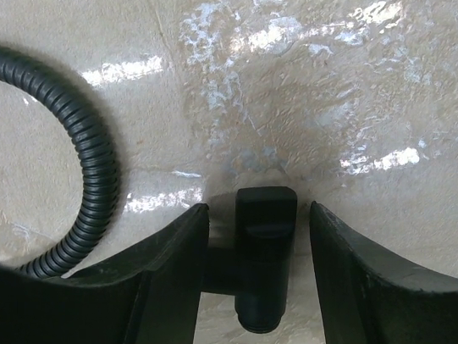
Find the left/right offset of the ribbed hose seen at [5, 64] relative to the tips of the gripper. A rough figure will do.
10 cm to the left to line up with the ribbed hose seen at [5, 64].
From the tips of the fingers, how far forward along the approach axis is the ribbed hose seen at [5, 64]? A rough figure will do.
Estimated 4 cm.
